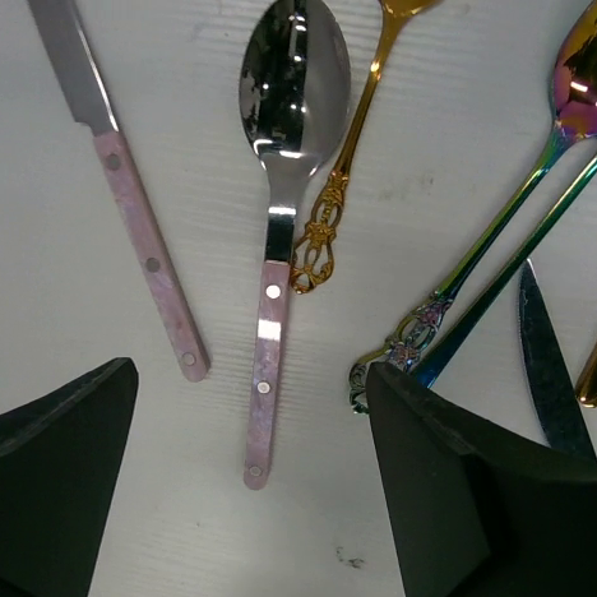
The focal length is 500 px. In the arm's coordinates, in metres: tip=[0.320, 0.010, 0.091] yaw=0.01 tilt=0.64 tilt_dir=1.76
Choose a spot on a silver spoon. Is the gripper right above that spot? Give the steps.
Silver spoon: pixel (295, 75)
Going straight down, the gripper lands at: (279, 311)
Offset right in the image: about 0.008 m
Offset up in the image: about 0.091 m
Image right, in the arm's axes = (cos(yaw), sin(yaw)) = (cos(0.01), sin(0.01)) = (1.000, 0.010)
Image up, in the arm's axes = (-sin(yaw), cos(yaw)) = (-0.010, 1.000)
Move = offset right * image right + offset up * image up = 0.008 * (1.000, 0.010) + 0.091 * (-0.010, 1.000) = (0.007, 0.091) m
New position = tip + move = (0.320, 0.010) + (0.007, 0.091) = (0.327, 0.101) m
Distance to move = sqrt(0.007^2 + 0.091^2) = 0.091 m
Lined up (within 0.02 m)? 0.091 >= 0.02, so no
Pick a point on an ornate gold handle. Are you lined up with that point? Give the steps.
Ornate gold handle: pixel (313, 249)
Going straight down, the gripper lands at: (279, 311)
Offset right in the image: about 0.013 m
Offset up in the image: about 0.028 m
Image right, in the arm's axes = (cos(yaw), sin(yaw)) = (cos(0.01), sin(0.01)) = (1.000, 0.010)
Image up, in the arm's axes = (-sin(yaw), cos(yaw)) = (-0.010, 1.000)
Move = offset right * image right + offset up * image up = 0.013 * (1.000, 0.010) + 0.028 * (-0.010, 1.000) = (0.013, 0.028) m
New position = tip + move = (0.320, 0.010) + (0.013, 0.028) = (0.333, 0.038) m
Distance to move = sqrt(0.013^2 + 0.028^2) = 0.031 m
Lined up (within 0.02 m)? 0.031 >= 0.02, so no
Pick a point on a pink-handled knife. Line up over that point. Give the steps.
Pink-handled knife: pixel (109, 139)
Going straight down, the gripper lands at: (279, 311)
Offset right in the image: about -0.072 m
Offset up in the image: about 0.073 m
Image right, in the arm's axes = (cos(yaw), sin(yaw)) = (cos(0.01), sin(0.01)) = (1.000, 0.010)
Image up, in the arm's axes = (-sin(yaw), cos(yaw)) = (-0.010, 1.000)
Move = offset right * image right + offset up * image up = -0.072 * (1.000, 0.010) + 0.073 * (-0.010, 1.000) = (-0.073, 0.072) m
New position = tip + move = (0.320, 0.010) + (-0.073, 0.072) = (0.247, 0.082) m
Distance to move = sqrt((-0.073)^2 + 0.072^2) = 0.103 m
Lined up before moving (within 0.02 m)? 0.103 >= 0.02, so no
